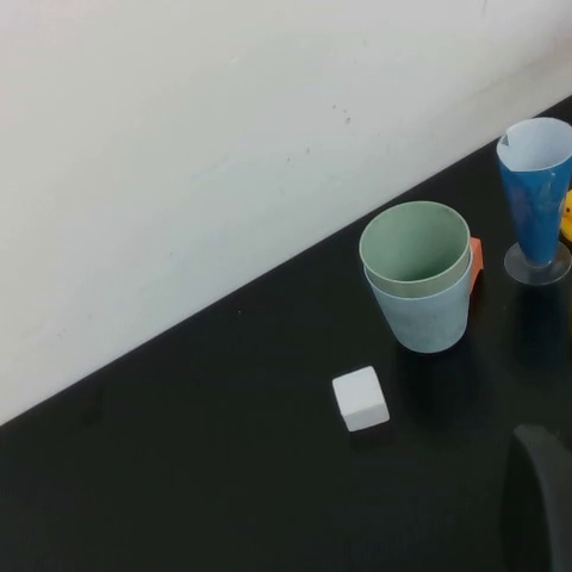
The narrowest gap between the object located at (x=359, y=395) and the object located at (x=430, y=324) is 31 mm.
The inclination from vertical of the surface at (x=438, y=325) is 11°.
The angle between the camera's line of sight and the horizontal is 44°.
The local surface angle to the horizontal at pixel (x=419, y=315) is 80°.
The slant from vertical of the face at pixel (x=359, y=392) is 88°.
